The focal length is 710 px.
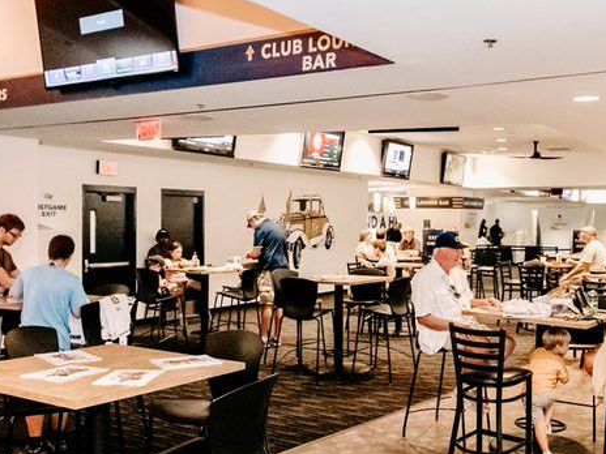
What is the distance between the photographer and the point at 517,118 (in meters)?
6.91

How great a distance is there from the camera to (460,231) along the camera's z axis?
70.1 feet

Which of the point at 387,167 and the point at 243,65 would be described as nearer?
the point at 243,65

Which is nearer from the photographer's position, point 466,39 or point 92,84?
point 466,39

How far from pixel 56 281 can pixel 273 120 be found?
3109mm

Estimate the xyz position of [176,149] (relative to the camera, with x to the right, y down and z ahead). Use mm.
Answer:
(-1670, -1042, 9829)

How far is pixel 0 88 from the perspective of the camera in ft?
21.8

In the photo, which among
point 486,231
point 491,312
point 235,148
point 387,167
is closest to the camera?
point 491,312

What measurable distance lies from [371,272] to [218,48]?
5.61m

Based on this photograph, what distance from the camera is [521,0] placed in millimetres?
3232

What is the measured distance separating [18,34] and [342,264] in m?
9.18

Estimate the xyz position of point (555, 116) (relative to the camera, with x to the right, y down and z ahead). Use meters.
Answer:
(2.40, -1.04, 6.55)

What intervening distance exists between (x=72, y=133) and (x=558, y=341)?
600cm

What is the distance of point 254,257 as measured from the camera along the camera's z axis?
354 inches

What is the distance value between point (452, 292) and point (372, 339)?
2.57 metres

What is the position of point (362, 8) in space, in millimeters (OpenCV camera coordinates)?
(301, -1058, 3463)

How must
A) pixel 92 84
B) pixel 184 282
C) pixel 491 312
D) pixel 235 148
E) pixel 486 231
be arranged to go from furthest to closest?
pixel 486 231, pixel 235 148, pixel 184 282, pixel 92 84, pixel 491 312

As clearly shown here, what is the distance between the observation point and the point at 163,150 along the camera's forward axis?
9.99 m

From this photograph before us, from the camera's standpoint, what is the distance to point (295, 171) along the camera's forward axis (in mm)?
12961

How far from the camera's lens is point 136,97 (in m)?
5.93

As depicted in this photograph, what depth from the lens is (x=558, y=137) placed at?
10.7 metres

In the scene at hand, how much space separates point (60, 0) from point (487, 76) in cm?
340

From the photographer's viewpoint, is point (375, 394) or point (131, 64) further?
point (375, 394)
